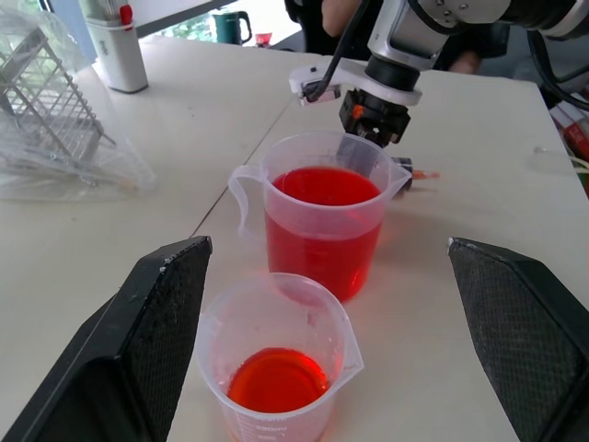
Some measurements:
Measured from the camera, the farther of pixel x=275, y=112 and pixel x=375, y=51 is pixel x=275, y=112.
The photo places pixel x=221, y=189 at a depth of 0.386 metres.
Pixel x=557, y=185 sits 0.415 metres from the camera.
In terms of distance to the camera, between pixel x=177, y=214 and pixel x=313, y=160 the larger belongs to pixel x=177, y=214.
